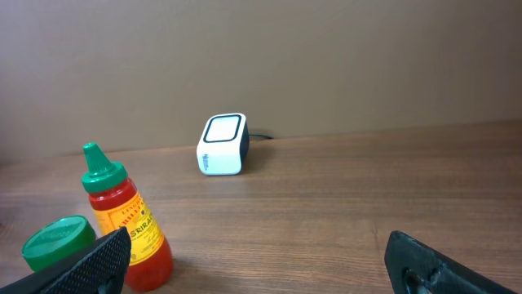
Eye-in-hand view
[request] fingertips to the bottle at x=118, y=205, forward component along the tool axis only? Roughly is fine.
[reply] 141 millimeters
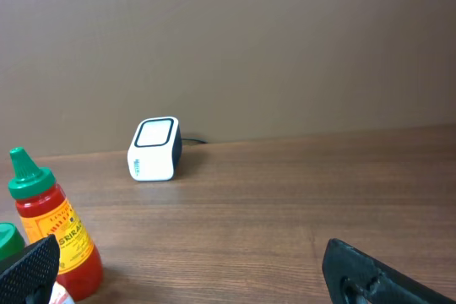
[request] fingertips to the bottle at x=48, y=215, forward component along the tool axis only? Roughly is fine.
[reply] 141 millimeters
